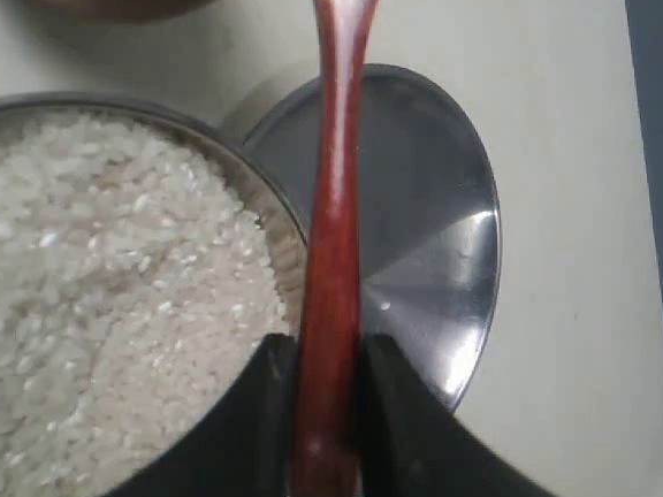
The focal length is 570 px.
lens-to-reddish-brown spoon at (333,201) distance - 106 mm
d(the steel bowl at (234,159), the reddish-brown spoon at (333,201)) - 46 mm
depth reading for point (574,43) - 400 mm
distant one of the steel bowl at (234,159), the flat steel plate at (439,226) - the flat steel plate
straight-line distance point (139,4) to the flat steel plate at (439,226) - 202 mm
